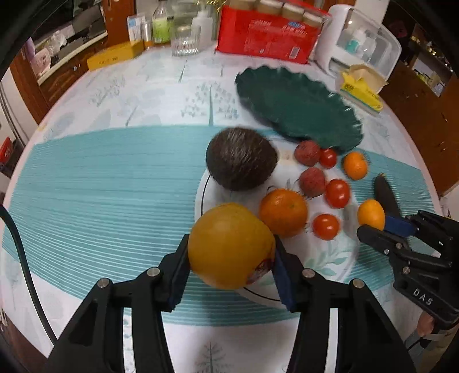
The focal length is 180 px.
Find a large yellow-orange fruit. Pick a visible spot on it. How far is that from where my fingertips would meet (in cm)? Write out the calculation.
Where the fingertips would meet: at (228, 240), depth ≈ 13.1 cm
Large yellow-orange fruit: at (231, 245), depth ≈ 8.5 cm
Ahead = object depth − fingertip depth = 8.5 − 13.1 = -4.6 cm
Right of the fingertips ≈ 0.2 cm
Down from the fingertips ≈ -1.0 cm
Total distance = √(ahead² + right² + down²) = √((-4.6)² + 0.2² + (-1.0)²) = 4.7 cm
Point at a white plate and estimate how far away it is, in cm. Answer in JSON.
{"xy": [332, 258], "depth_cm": 15.8}
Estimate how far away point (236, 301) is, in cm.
13.4
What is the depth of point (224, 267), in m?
0.08
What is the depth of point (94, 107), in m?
0.24
